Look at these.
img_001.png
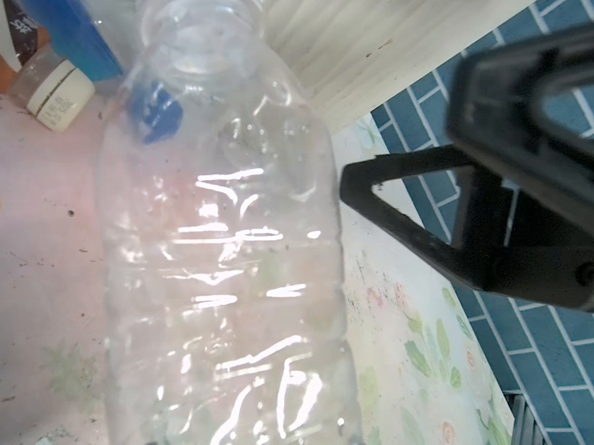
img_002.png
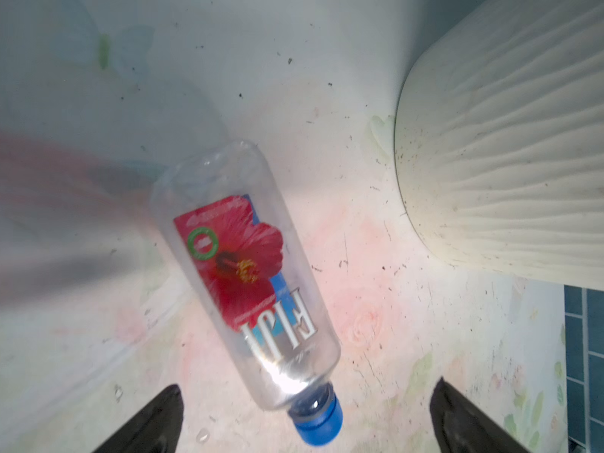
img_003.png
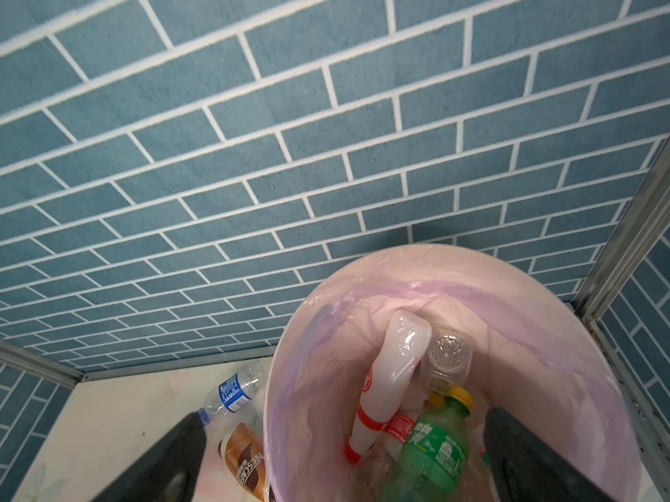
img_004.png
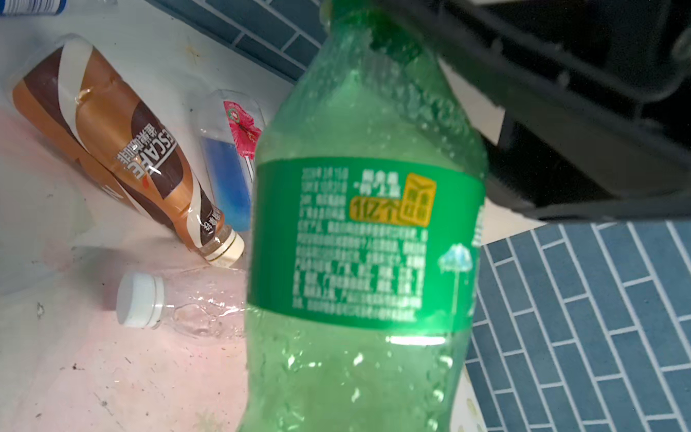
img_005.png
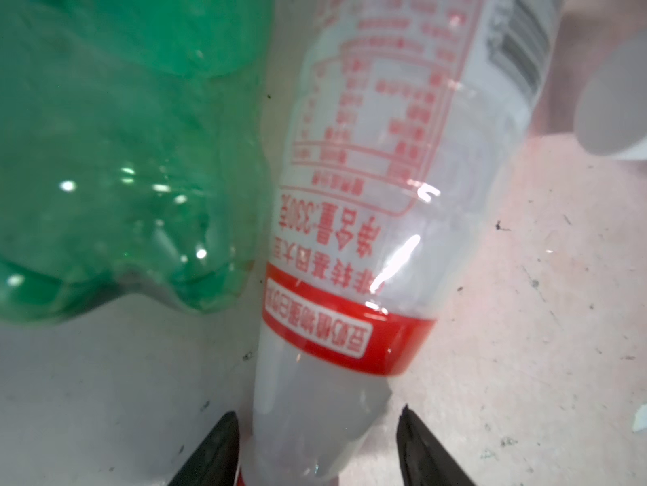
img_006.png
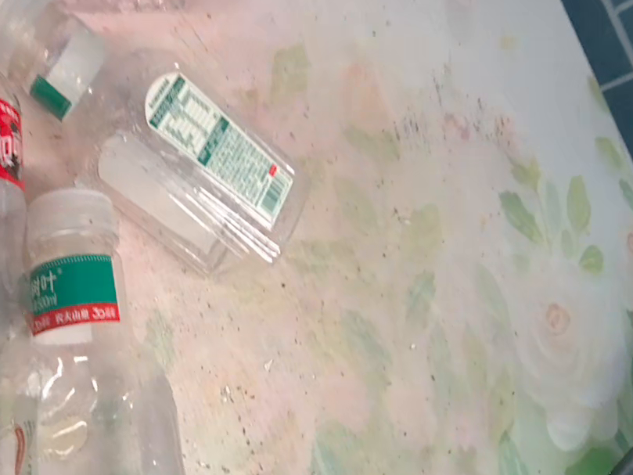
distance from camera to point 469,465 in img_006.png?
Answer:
It's roughly 388 mm from the lens.
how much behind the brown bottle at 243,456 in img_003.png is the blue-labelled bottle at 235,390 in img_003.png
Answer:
The blue-labelled bottle at 235,390 in img_003.png is 85 mm farther back.
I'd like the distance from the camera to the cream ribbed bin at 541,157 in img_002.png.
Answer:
Roughly 140 mm from the viewpoint.
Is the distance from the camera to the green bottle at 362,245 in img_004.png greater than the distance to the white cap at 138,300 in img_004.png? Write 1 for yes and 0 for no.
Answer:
0
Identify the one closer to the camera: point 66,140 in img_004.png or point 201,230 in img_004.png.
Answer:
Should be point 66,140 in img_004.png.
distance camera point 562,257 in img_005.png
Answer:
Around 110 mm.
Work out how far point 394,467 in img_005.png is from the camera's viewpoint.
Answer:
I'd estimate 101 mm.
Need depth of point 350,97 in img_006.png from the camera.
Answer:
Around 398 mm.
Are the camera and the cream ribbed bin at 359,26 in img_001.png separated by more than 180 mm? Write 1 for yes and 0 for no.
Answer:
1
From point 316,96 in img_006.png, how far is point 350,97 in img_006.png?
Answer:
Somewhere around 32 mm.
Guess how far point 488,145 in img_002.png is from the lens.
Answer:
It's roughly 162 mm from the lens.
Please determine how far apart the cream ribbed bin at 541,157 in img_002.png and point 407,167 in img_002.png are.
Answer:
I get 91 mm.
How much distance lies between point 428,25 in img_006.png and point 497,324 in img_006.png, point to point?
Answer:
Just about 223 mm.
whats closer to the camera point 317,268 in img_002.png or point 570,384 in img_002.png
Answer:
Point 317,268 in img_002.png.
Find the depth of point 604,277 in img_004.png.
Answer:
The depth is 592 mm.
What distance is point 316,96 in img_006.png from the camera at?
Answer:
Looks like 376 mm.
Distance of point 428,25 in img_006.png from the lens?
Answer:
Somewhere near 479 mm.
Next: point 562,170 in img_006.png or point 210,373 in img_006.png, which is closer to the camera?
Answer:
Point 210,373 in img_006.png is the nearer one.
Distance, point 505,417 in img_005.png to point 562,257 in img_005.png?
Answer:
My estimate is 64 mm.
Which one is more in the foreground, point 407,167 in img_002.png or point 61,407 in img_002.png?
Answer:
Point 61,407 in img_002.png is closer to the camera.
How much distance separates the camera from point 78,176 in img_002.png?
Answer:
I'd say 132 mm.
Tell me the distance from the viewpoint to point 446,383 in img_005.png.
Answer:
Looks like 104 mm.
